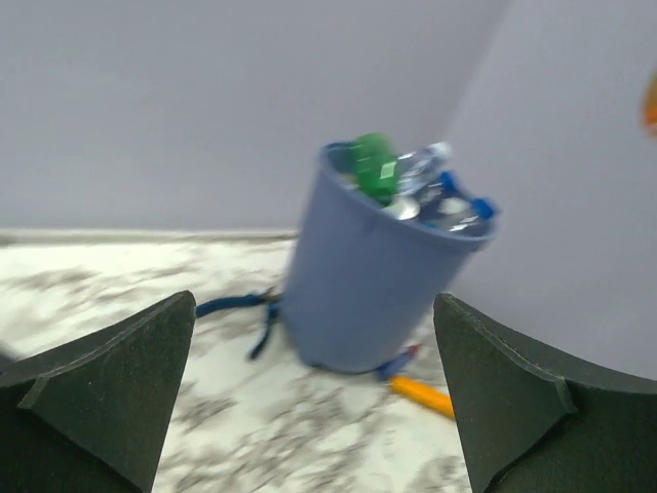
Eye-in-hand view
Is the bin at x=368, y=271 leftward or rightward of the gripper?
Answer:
right
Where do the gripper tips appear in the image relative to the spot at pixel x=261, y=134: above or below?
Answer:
below
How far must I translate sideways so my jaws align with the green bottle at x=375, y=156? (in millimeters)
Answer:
61 mm to the right
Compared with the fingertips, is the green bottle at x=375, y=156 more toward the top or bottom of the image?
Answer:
top
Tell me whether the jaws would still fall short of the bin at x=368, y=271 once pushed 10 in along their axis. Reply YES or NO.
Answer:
NO
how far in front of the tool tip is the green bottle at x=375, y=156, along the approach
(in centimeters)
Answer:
33 cm
